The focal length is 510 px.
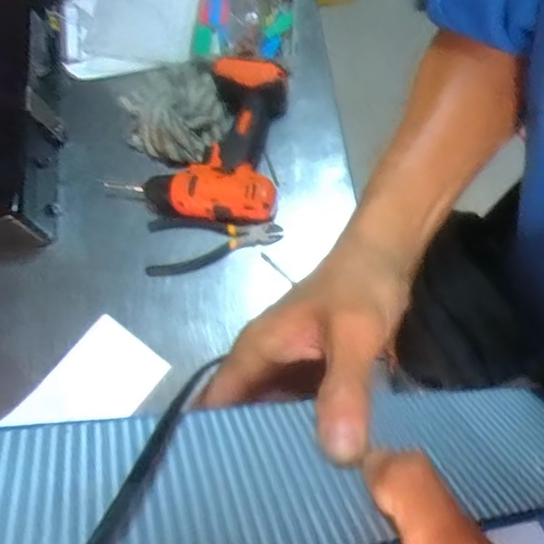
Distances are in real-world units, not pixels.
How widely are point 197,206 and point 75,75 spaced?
0.896 feet

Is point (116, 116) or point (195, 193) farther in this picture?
point (116, 116)

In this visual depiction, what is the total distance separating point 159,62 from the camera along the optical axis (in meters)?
0.67

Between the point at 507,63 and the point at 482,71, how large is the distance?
0.02 m

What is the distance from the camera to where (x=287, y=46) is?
0.65 m

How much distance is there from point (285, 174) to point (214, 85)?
14.7cm

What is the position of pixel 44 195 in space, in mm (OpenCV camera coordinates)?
(-260, -89, 607)

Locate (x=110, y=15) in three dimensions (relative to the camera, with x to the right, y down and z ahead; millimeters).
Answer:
(-219, -350, 701)

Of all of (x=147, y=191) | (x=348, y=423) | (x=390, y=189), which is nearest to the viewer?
(x=348, y=423)

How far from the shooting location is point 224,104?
62.2 cm

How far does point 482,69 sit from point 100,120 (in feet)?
1.67

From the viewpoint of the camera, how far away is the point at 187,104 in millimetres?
617

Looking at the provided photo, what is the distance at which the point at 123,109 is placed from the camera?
0.66 metres

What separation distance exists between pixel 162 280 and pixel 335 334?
389 millimetres

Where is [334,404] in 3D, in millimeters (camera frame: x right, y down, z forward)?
(26, 55, 215)

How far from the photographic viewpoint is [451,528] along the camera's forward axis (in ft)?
0.57

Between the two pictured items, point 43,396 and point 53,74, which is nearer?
point 43,396

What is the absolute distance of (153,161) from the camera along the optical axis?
2.081 ft

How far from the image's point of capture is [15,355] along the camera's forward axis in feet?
1.91

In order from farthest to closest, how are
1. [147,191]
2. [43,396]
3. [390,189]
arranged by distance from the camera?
[147,191] > [43,396] > [390,189]

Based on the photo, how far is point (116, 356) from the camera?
22.09 inches

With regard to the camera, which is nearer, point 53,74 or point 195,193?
point 195,193

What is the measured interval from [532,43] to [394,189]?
0.11 meters
